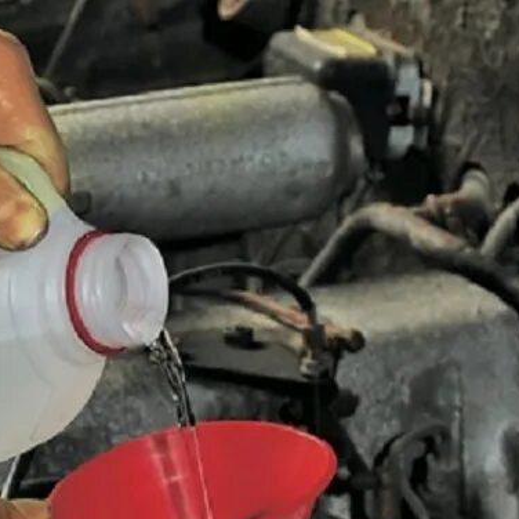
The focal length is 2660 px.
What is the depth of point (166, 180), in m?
1.227
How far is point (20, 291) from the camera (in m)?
0.961
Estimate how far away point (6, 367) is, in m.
0.981
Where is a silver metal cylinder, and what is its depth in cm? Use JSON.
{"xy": [210, 158], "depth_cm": 123.3}
